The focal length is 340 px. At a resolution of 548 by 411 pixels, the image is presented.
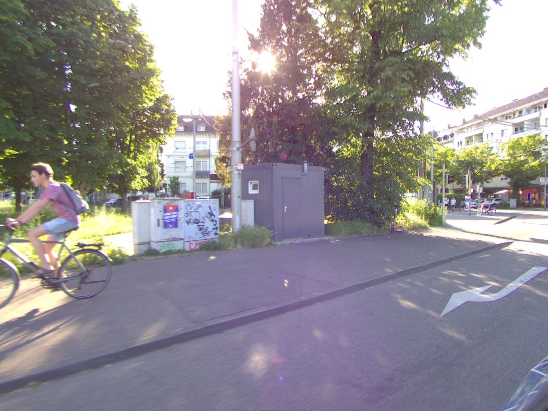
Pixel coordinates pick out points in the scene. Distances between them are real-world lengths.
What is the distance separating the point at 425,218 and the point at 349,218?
546 cm

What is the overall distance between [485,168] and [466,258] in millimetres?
60504

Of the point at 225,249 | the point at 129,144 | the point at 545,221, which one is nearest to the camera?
the point at 225,249

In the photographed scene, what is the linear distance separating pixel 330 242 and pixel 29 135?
15.6m

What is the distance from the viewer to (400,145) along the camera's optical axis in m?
15.4

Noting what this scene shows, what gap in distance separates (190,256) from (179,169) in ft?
186

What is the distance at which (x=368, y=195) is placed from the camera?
16.0m

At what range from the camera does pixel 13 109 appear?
1641cm

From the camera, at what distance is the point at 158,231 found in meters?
8.74

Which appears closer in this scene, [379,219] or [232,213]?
[232,213]

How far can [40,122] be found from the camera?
1597 centimetres

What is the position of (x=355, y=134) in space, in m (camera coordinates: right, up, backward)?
(3.56, 2.98, -14.88)

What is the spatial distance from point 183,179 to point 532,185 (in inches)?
2194

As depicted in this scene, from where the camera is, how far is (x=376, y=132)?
1709cm

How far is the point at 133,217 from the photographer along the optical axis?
29.4 ft

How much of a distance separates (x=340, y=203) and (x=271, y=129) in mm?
4736

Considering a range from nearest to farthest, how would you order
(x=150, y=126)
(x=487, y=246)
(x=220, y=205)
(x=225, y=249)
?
(x=225, y=249)
(x=220, y=205)
(x=487, y=246)
(x=150, y=126)

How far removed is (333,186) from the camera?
58.0ft

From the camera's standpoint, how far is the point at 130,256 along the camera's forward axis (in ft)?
26.4

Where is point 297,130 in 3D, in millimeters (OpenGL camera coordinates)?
(1230, 3874, -18256)

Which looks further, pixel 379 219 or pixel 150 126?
pixel 150 126

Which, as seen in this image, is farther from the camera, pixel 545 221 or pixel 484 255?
pixel 545 221

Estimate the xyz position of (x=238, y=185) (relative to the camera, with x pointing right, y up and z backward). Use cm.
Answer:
(-110, 61, -1061)
